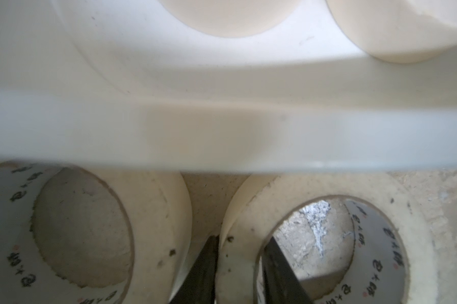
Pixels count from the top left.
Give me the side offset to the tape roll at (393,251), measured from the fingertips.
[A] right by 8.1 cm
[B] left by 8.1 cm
A
